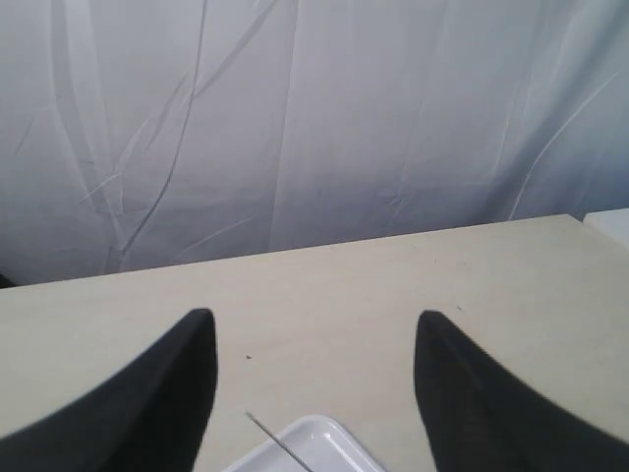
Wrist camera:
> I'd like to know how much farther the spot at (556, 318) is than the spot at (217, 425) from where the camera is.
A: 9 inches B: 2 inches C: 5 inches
A: 9 inches
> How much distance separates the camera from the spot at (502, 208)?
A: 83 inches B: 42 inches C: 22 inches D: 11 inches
B: 42 inches
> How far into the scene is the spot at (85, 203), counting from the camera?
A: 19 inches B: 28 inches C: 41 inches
B: 28 inches
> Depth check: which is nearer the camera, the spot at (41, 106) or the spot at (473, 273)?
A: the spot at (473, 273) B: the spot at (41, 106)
B: the spot at (41, 106)
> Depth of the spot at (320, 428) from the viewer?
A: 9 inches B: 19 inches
B: 19 inches
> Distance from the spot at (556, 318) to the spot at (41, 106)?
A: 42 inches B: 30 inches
B: 30 inches
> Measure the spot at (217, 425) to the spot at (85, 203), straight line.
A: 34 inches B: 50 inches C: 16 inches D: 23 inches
C: 16 inches
